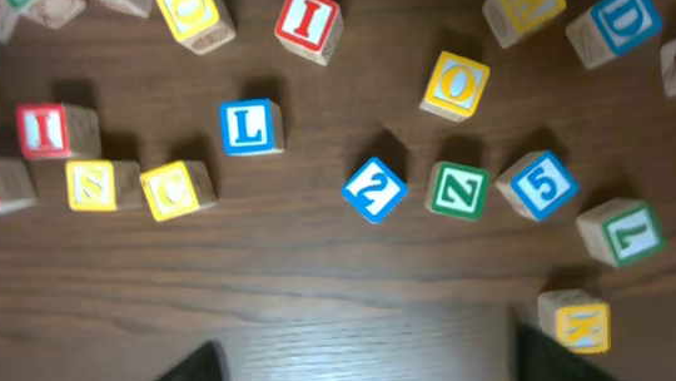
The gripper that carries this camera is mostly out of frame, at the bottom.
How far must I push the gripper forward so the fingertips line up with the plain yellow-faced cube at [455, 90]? Around 169 millimeters forward.
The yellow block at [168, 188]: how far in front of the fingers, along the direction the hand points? The yellow block at [168, 188]: 158 millimeters.
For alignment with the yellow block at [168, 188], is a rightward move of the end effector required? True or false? false
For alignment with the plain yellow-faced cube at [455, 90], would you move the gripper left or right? Going by the photo, right.
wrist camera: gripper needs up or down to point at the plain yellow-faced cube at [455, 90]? In the picture, up.
